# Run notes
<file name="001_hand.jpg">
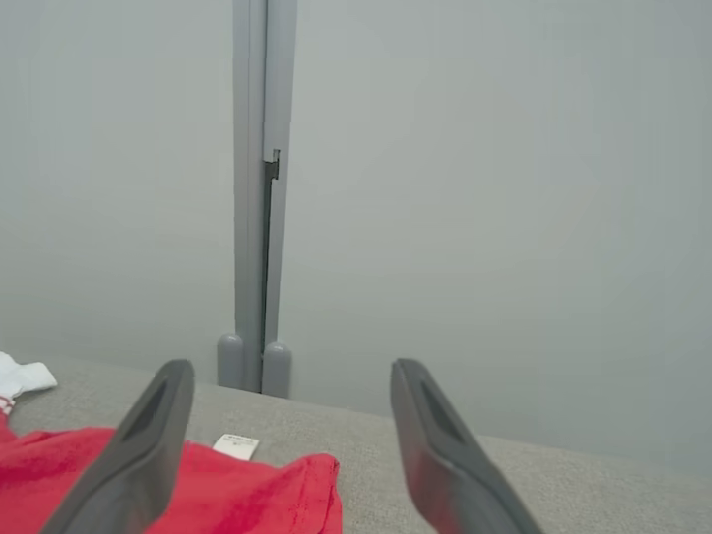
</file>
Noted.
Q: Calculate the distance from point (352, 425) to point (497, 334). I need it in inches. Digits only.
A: 13.1
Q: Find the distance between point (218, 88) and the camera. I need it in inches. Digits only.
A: 22.8
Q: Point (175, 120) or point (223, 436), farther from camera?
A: point (175, 120)
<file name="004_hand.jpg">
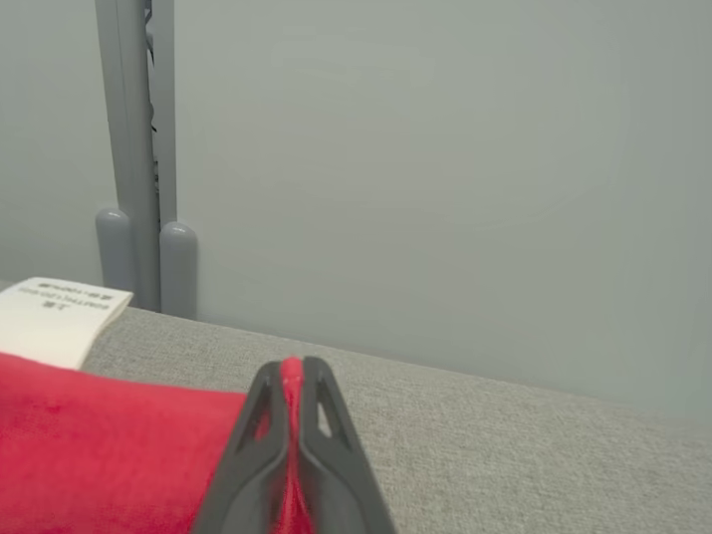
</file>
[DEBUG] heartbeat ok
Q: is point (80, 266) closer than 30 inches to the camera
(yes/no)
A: yes
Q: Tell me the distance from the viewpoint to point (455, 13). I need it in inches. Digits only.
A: 15.6
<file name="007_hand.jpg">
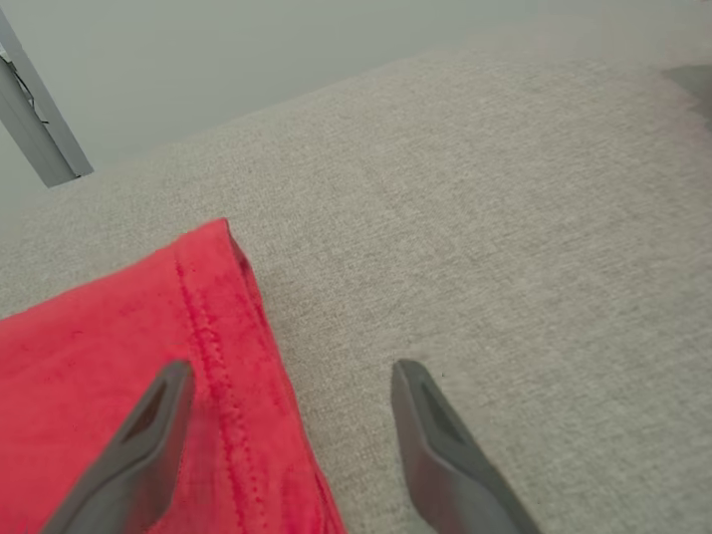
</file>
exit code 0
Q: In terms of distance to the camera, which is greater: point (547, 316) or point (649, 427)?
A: point (547, 316)
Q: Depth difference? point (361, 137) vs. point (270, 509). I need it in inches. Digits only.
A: 5.7
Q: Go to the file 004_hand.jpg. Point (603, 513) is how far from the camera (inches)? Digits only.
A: 7.0
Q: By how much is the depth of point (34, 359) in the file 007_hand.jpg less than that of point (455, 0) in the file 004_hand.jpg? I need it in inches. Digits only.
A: 10.6
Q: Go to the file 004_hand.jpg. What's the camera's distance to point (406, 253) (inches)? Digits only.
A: 19.8
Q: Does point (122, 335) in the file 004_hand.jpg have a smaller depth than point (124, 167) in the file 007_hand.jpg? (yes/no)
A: yes
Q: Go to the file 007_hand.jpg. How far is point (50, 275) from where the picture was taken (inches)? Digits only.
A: 7.4
